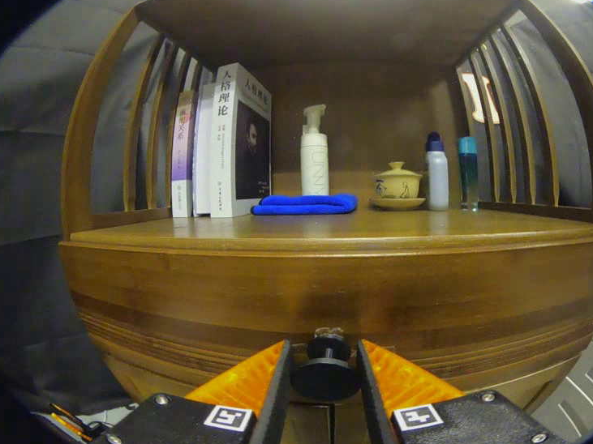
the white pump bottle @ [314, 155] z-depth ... 39.5 cm
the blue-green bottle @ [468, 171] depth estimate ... 37.4 cm
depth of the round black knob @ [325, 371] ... 11.5 cm
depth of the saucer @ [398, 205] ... 37.2 cm
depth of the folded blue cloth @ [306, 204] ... 36.0 cm
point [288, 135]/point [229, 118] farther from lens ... Point [288, 135]
